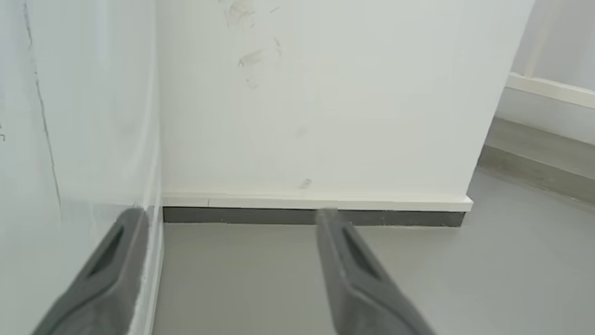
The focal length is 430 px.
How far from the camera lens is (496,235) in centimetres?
105.7

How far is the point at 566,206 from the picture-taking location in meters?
1.218

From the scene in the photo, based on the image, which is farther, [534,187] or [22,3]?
[534,187]

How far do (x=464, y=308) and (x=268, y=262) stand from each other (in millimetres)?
373

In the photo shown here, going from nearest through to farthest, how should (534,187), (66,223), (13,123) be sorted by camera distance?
(13,123) < (66,223) < (534,187)

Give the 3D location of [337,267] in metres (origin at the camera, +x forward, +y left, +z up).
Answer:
(0.097, -0.009, -0.022)

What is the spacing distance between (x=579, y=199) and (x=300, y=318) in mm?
934

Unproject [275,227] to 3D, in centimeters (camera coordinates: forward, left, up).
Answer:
(97.8, 4.9, -13.5)

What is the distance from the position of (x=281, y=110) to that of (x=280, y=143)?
71 millimetres

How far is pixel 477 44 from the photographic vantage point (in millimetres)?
865

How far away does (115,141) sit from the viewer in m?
0.371

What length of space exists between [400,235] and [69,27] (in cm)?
88.5

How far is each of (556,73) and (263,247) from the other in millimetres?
1096

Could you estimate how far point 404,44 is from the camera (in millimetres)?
843

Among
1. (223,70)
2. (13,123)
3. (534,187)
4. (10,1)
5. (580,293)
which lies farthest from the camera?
(534,187)

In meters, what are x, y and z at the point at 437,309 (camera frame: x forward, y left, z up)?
(0.818, -0.254, -0.261)

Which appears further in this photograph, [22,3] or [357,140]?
[357,140]

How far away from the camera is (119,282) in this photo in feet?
0.265

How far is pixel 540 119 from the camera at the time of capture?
5.060 ft

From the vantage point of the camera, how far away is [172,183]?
912mm

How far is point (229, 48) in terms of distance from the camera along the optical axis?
2.625ft

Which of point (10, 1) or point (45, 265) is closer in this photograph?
point (10, 1)

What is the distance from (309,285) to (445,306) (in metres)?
0.250
